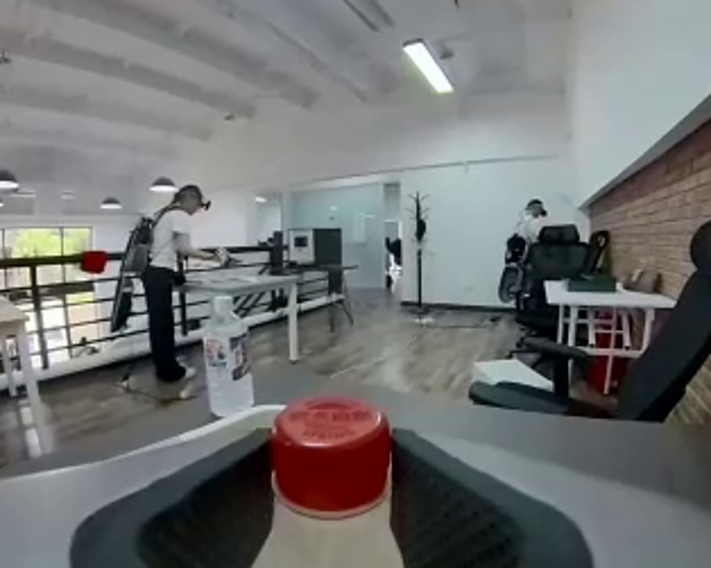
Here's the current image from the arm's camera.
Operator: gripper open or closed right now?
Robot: Partly open, closed around an object
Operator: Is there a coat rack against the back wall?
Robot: Yes, a dark coat rack stands near the back wall.
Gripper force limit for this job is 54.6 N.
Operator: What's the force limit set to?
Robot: 54.6 N
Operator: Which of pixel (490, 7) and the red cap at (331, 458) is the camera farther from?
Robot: pixel (490, 7)
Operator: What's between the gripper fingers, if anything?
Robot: A bottle with a red cap
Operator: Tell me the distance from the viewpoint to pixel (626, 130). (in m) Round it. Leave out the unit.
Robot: 1.5
